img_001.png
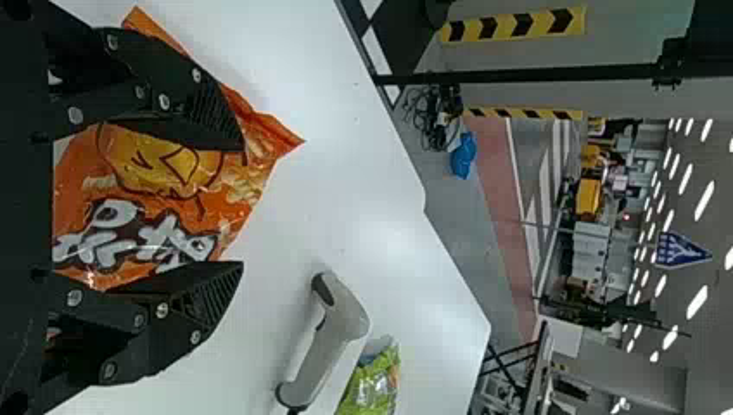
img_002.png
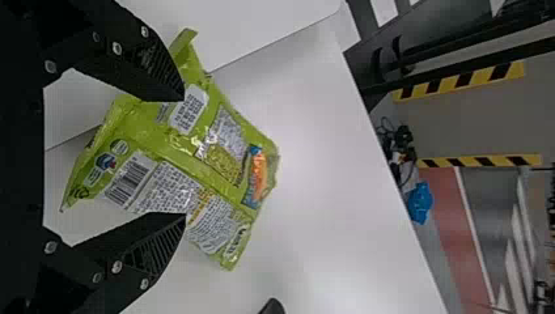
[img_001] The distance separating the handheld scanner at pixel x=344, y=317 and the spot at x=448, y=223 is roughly 2.55 m.
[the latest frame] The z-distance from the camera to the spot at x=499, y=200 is 4.40 m.
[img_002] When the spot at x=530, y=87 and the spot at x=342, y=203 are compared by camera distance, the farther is the spot at x=530, y=87.
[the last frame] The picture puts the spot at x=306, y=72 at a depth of 0.47 m.
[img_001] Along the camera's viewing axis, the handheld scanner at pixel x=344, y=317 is 0.46 m out.
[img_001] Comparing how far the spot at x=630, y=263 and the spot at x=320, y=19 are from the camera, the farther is the spot at x=630, y=263.
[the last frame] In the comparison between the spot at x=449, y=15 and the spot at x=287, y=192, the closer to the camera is the spot at x=287, y=192.
